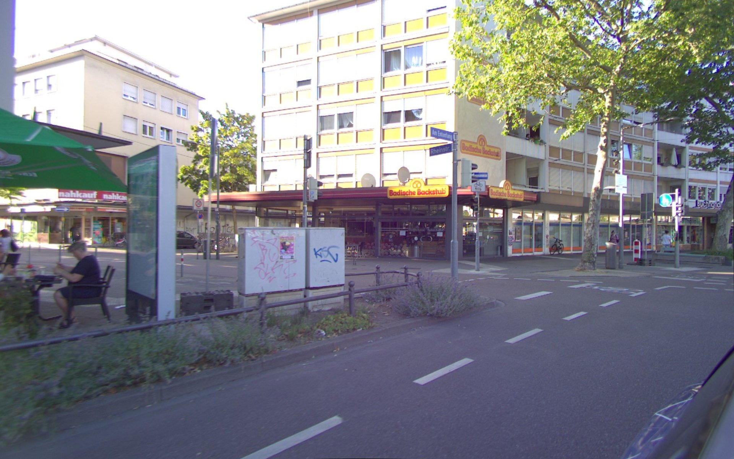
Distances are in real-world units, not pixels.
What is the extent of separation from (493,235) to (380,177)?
26.0 feet

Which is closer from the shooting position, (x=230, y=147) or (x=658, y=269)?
(x=658, y=269)

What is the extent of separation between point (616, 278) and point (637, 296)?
3.93 m

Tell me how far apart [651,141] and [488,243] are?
19.6 metres

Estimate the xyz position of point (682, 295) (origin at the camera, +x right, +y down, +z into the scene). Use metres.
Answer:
(7.40, 1.57, 8.78)

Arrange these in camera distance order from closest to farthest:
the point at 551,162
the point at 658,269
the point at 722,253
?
1. the point at 658,269
2. the point at 722,253
3. the point at 551,162

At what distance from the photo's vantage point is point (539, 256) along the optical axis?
849 inches

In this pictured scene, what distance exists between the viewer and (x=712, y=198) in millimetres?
30758

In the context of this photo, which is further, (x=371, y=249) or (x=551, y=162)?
(x=551, y=162)

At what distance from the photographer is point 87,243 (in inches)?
230

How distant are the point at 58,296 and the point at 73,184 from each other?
2.85 meters

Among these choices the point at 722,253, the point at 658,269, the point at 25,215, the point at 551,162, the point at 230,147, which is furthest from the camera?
the point at 25,215

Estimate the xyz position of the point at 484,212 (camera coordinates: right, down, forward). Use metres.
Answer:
(6.88, -0.66, 21.23)

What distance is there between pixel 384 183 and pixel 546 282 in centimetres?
1168

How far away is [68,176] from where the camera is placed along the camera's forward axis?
7171mm

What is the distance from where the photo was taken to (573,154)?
26.5 meters

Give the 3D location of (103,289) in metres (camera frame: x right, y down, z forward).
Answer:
(-4.10, 0.98, 6.03)

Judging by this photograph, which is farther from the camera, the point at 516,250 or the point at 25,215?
the point at 25,215

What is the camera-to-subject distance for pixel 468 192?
681 inches

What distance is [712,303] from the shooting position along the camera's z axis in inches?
303

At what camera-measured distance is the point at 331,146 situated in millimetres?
22426

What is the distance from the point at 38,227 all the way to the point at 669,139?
183 feet

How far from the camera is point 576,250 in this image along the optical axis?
26.7m
